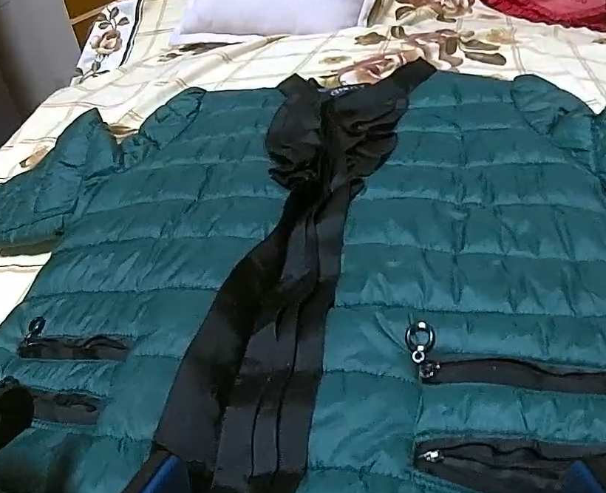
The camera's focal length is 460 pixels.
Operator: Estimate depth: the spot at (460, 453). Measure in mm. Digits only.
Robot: 154
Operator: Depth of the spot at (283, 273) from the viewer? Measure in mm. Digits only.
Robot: 263
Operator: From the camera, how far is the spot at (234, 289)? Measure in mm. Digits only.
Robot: 249
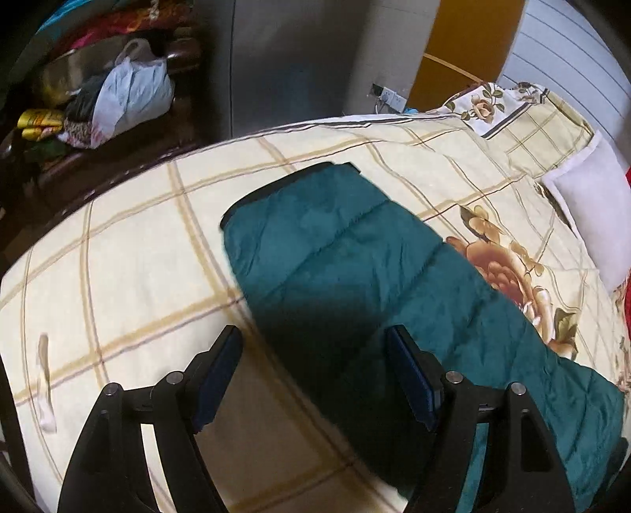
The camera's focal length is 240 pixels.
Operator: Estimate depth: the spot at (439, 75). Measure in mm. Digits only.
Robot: 677
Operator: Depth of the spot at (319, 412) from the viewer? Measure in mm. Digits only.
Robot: 94
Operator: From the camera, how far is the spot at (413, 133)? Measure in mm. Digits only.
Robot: 251
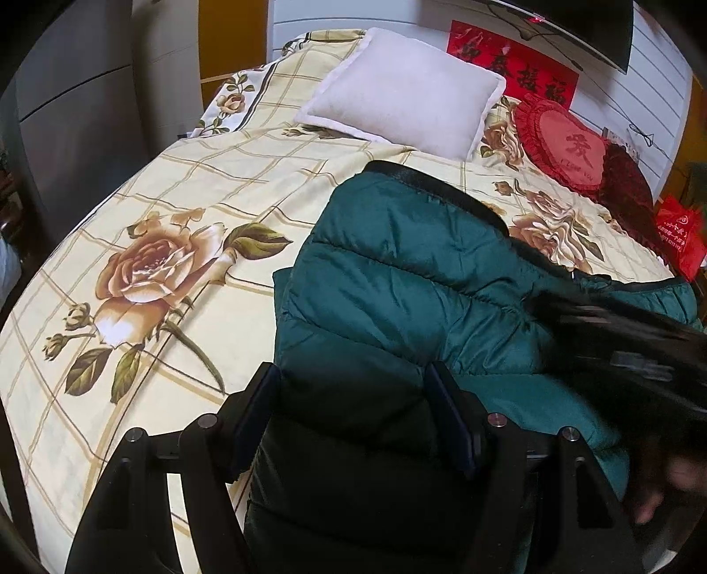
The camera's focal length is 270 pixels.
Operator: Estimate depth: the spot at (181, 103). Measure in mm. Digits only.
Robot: 853
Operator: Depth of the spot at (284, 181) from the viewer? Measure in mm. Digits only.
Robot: 317
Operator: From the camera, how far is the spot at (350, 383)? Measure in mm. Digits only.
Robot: 109
